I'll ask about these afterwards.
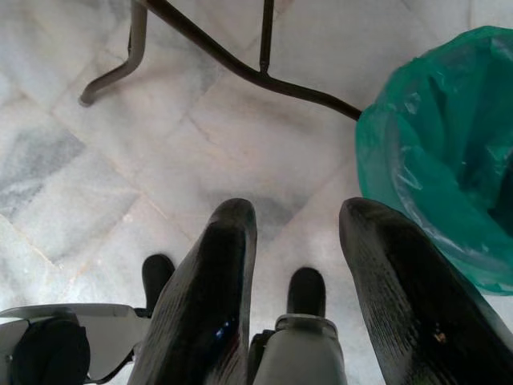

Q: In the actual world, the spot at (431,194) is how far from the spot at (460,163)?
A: Around 12.7 centimeters.
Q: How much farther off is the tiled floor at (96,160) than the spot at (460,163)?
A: Around 28.1 centimeters.
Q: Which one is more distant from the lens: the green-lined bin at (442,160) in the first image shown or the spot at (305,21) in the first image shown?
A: The spot at (305,21) in the first image shown.
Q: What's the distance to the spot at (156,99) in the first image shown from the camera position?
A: Around 72.2 centimeters.
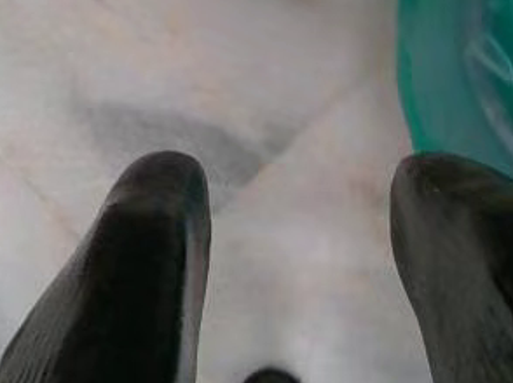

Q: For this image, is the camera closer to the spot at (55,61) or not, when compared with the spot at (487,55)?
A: No.
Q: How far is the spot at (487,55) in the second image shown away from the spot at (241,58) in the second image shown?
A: Around 32.7 centimeters.
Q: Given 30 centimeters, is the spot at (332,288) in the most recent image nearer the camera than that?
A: No.
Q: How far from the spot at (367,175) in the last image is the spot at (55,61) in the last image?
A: Around 33.2 centimeters.
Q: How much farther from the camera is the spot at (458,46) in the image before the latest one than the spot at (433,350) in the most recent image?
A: 27.4 centimeters.
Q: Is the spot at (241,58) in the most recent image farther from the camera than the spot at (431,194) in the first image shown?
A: Yes.
